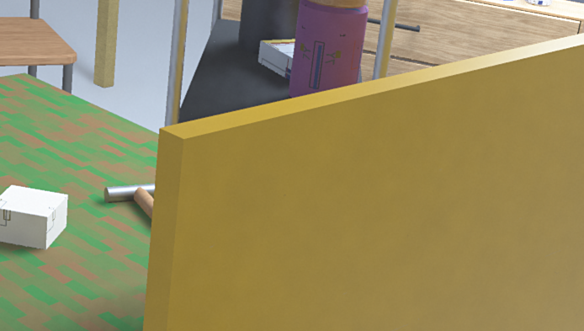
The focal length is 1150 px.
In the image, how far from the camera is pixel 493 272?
0.97 meters

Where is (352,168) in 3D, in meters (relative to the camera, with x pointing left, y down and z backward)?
(-0.040, 0.002, -0.758)

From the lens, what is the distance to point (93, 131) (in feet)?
7.26

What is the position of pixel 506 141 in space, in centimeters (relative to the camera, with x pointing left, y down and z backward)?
(-16.8, -1.9, -90.6)

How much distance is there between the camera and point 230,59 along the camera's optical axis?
1363mm

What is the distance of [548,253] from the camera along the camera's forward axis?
3.399 ft

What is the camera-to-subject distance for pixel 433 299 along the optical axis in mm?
902

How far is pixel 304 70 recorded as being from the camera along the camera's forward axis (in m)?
1.21

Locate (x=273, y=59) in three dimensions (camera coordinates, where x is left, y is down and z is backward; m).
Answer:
(0.021, -0.123, -1.334)

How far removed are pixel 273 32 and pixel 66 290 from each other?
49.8cm

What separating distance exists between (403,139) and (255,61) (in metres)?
0.60

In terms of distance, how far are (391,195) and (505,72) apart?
0.14 m

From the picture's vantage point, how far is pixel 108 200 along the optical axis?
6.215 feet

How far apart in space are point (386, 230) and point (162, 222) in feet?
0.71

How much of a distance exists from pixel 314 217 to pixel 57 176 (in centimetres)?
131.1

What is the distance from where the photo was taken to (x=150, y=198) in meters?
1.88

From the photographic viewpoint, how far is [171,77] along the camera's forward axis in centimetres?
108.3
